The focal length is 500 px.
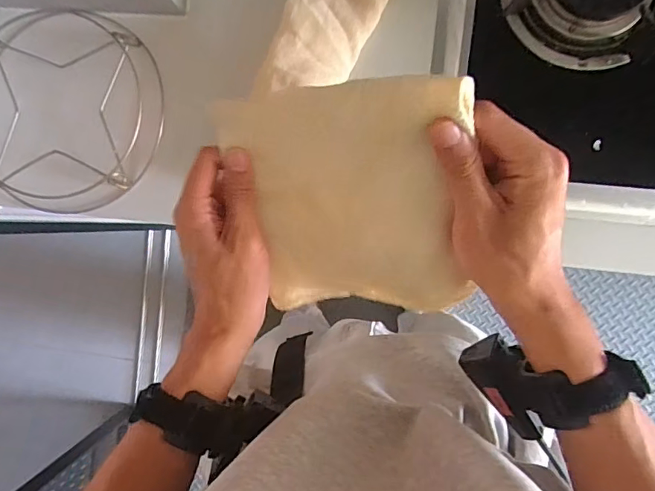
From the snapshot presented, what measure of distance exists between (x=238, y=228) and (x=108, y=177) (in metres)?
0.342

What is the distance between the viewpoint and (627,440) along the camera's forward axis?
29.1 centimetres

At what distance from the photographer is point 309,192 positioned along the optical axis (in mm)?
328

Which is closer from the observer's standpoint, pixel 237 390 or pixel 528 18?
pixel 237 390

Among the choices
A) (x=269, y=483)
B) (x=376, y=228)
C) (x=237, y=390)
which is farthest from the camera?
(x=237, y=390)

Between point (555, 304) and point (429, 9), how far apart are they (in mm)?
446

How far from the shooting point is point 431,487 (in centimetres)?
31.2

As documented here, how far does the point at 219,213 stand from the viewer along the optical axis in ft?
1.113

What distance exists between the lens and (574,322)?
0.296m

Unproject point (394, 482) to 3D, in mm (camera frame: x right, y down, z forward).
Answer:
(41, 148, 317)

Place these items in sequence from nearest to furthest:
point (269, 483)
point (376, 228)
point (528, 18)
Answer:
point (269, 483) → point (376, 228) → point (528, 18)

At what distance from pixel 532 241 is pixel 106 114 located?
0.524 metres

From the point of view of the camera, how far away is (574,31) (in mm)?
586

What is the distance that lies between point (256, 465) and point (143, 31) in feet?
1.942

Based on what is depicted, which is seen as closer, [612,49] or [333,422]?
[333,422]

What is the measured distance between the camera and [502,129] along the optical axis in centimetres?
27.2

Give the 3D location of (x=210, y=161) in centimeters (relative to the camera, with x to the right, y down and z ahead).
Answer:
(-7.9, -5.6, 33.4)

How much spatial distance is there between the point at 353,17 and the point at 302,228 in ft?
1.139

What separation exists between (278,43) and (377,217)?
1.058 feet

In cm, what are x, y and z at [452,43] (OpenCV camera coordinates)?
(14.7, -23.8, 60.2)

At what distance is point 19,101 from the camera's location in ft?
1.988

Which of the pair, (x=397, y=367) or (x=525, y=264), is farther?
(x=397, y=367)

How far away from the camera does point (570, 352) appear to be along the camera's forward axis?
0.962 ft
